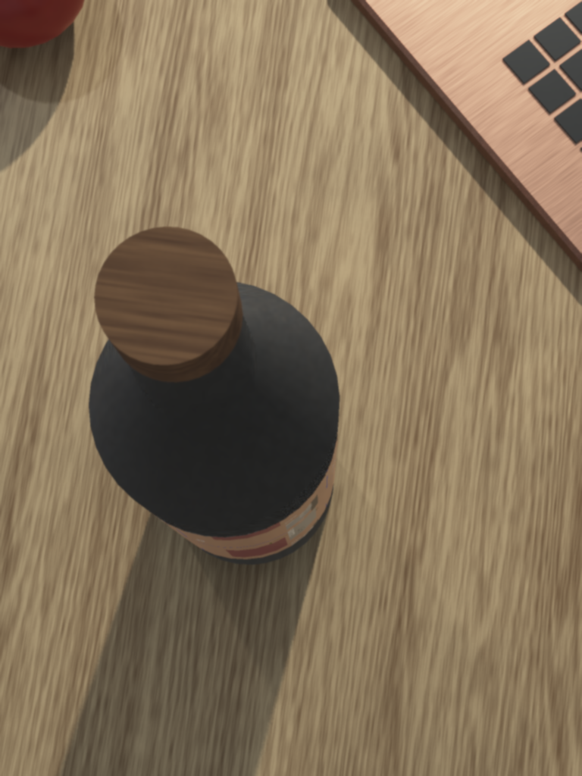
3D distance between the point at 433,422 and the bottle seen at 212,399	27.2 cm
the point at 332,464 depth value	40.9 cm
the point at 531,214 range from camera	56.8 cm
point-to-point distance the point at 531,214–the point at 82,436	23.4 cm
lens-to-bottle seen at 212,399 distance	29.1 cm
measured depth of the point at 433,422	54.9 cm
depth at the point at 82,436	55.2 cm
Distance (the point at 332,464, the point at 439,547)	14.7 cm
